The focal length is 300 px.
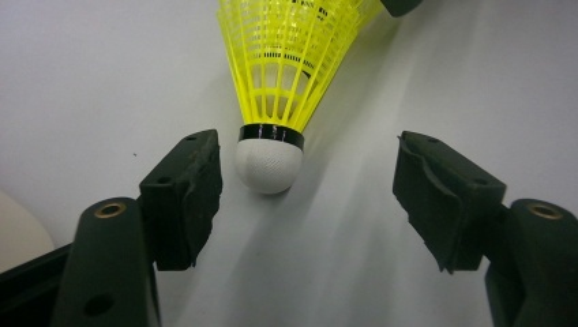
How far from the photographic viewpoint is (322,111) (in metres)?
0.15

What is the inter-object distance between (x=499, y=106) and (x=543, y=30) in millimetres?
66

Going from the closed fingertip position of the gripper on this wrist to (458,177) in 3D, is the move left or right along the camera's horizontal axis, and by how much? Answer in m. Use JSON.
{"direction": "right", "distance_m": 0.030}

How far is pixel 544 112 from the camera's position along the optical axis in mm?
135

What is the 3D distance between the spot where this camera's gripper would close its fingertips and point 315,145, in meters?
0.03

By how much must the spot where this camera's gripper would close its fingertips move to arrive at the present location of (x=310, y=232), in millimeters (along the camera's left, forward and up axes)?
(2, 6, -25)

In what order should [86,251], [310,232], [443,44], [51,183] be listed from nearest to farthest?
[86,251] < [310,232] < [51,183] < [443,44]

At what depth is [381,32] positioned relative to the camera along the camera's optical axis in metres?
0.18

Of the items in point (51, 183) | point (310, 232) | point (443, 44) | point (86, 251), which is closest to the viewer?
point (86, 251)

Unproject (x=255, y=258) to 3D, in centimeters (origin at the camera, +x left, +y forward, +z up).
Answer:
(1.3, 11.5, -3.7)

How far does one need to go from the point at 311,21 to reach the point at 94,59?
15.5cm

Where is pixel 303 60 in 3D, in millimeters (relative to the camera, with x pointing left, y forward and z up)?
(-6, 118, 41)

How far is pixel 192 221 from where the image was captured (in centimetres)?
8.0

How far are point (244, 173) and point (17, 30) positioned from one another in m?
0.24

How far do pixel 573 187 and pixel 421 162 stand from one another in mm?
85

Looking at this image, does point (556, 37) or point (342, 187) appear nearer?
point (342, 187)

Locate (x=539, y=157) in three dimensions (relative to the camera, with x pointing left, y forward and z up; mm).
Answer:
(-106, 124, 3)

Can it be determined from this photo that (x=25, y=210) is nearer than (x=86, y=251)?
No

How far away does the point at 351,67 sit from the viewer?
16.3cm

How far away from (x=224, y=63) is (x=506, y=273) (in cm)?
16.4

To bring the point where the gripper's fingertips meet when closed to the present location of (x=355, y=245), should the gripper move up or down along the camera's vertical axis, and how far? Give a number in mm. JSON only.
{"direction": "down", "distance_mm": 30}

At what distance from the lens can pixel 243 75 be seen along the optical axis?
0.11 metres

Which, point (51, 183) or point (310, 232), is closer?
point (310, 232)

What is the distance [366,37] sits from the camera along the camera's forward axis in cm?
17.5

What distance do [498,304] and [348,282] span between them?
5.1 centimetres

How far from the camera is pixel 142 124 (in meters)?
0.16

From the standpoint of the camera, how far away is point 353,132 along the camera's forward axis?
5.52 inches
